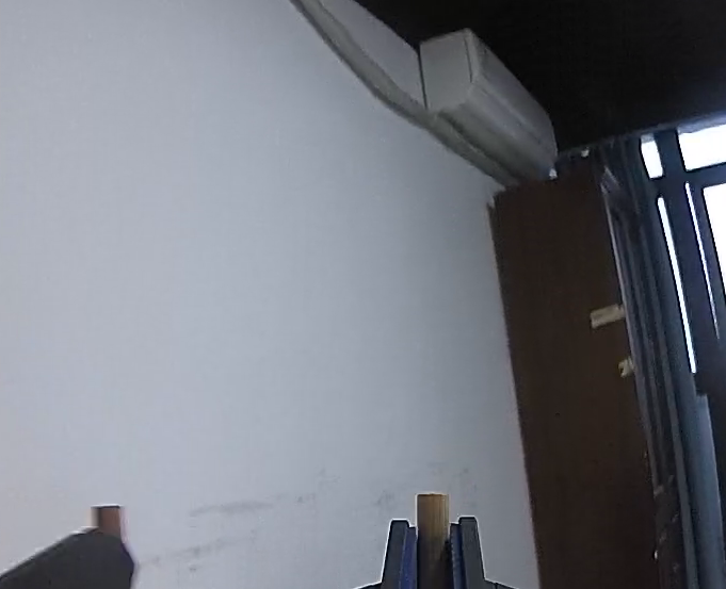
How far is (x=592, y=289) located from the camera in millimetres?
2080

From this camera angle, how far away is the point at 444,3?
2065mm

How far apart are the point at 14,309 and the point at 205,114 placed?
0.582 m

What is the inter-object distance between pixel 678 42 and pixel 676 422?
161.6 cm

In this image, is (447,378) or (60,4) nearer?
(60,4)

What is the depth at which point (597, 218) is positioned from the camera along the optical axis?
6.896 feet

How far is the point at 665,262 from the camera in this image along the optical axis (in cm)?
282.7

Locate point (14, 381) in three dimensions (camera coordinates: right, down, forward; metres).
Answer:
(-0.476, 0.100, 0.795)

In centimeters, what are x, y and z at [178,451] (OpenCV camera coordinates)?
(-30.0, 24.2, 100.3)

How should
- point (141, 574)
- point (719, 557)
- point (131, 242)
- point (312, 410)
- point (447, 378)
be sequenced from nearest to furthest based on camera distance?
1. point (141, 574)
2. point (131, 242)
3. point (312, 410)
4. point (447, 378)
5. point (719, 557)

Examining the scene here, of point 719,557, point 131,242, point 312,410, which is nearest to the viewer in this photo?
point 131,242

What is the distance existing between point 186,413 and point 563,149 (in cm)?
251.0

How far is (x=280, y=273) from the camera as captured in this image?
1330 millimetres

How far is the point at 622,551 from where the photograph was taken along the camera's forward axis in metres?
1.889

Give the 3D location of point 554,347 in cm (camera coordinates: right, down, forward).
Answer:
(64.2, 17.2, 213.0)

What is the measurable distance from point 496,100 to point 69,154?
5.143ft

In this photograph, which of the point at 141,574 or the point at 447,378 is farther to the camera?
the point at 447,378

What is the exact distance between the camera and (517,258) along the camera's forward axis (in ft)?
7.404

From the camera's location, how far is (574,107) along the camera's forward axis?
2736mm

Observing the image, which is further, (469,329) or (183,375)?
(469,329)

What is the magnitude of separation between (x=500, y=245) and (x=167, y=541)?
1.678m

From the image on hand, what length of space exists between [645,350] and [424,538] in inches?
91.74

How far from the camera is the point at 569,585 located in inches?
77.46
